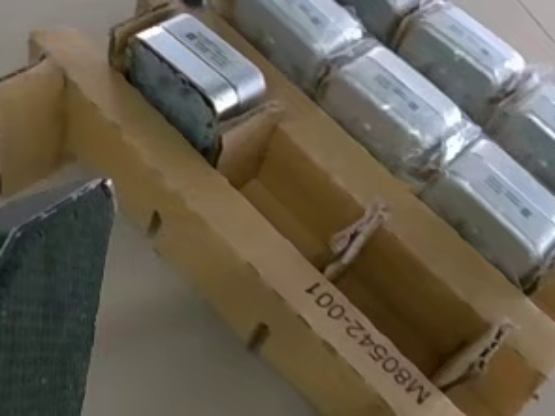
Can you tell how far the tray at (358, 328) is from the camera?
206 millimetres or so.

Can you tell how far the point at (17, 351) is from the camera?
74 millimetres or so.

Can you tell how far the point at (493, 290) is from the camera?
222 millimetres or so.

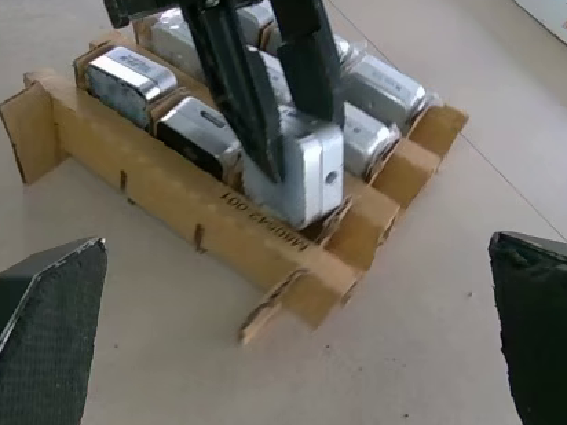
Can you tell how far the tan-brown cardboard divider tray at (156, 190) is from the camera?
245 millimetres or so.

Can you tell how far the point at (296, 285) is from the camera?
235 millimetres or so.

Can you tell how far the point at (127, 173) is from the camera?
253 millimetres or so.

